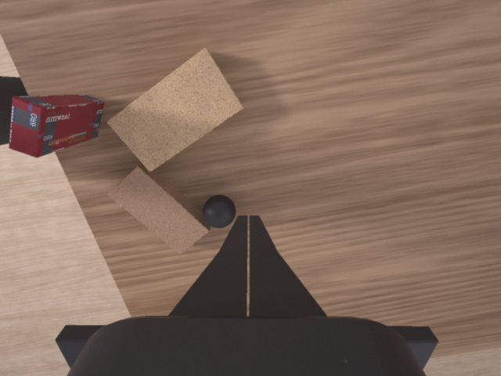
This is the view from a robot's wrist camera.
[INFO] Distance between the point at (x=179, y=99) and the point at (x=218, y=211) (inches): 5
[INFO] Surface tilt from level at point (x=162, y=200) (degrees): 0
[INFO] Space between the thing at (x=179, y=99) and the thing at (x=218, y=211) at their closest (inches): 3
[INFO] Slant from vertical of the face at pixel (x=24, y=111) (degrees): 90
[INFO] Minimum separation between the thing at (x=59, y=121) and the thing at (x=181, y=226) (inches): 2
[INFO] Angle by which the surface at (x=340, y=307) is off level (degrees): 0
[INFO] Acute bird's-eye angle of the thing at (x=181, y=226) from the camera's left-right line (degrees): 50
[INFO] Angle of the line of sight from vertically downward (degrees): 22
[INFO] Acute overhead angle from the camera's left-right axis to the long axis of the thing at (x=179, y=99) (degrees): 33
